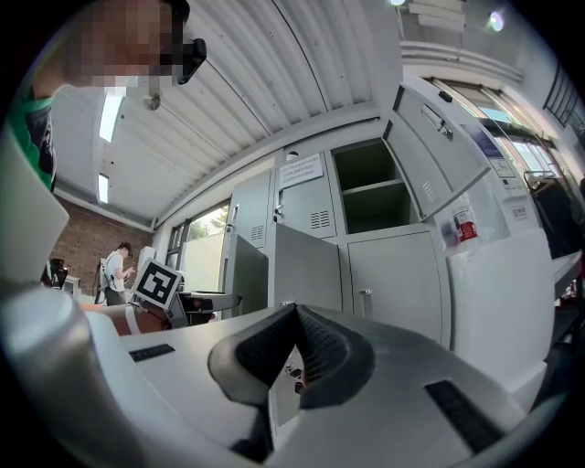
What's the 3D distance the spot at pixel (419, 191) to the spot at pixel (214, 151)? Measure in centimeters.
225.7

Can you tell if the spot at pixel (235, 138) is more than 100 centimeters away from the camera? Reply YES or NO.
YES.

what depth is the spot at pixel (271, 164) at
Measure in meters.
1.589

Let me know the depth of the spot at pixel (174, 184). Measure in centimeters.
205.4

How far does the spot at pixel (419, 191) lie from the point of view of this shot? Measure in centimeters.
34.2

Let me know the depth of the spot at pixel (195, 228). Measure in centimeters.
261.5

